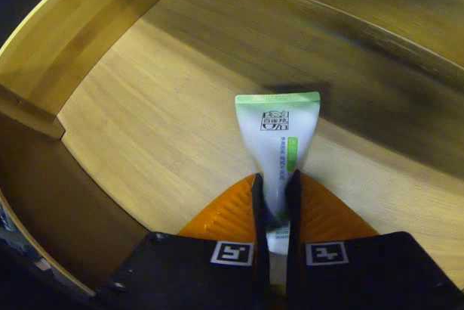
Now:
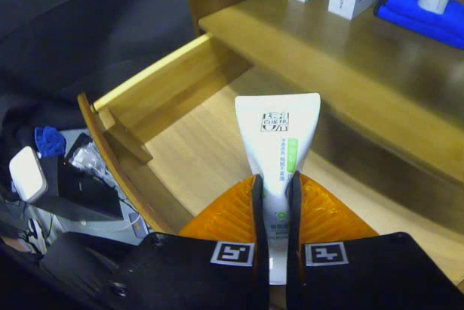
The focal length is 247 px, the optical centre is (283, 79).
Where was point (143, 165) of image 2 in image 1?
[57, 143]
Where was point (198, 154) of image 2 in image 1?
[108, 115]
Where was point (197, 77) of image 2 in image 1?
[92, 14]
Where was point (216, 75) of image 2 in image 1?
[119, 7]
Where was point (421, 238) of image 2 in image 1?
[442, 201]
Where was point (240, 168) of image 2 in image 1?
[156, 126]
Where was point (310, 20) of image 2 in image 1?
out of view
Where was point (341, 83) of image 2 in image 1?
out of view
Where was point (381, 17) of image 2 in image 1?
out of view
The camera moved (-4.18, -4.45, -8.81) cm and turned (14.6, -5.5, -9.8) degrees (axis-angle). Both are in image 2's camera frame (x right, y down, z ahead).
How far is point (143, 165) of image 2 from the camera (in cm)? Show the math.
Same point in image 1: (57, 143)
Lens distortion: too large to triangulate
Depth by eye ~ 23.1 cm
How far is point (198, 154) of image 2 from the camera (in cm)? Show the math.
Same point in image 1: (108, 115)
Lens distortion: too large to triangulate
Depth by eye ~ 26.0 cm
